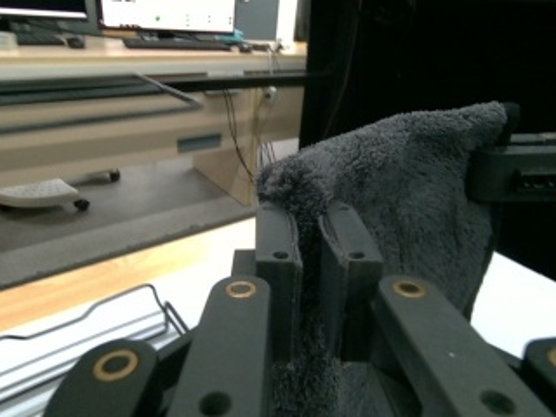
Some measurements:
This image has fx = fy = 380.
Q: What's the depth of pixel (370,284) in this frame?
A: approximately 7.6 cm
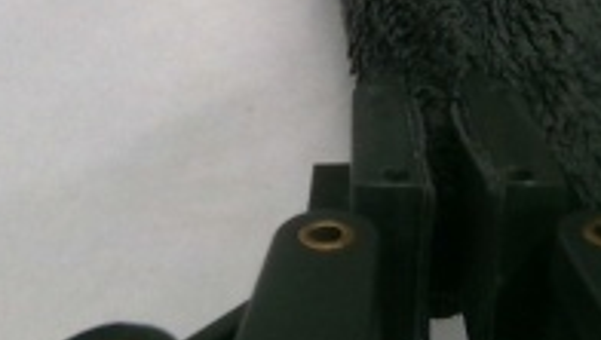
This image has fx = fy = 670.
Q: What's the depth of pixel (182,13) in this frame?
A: approximately 12.6 cm
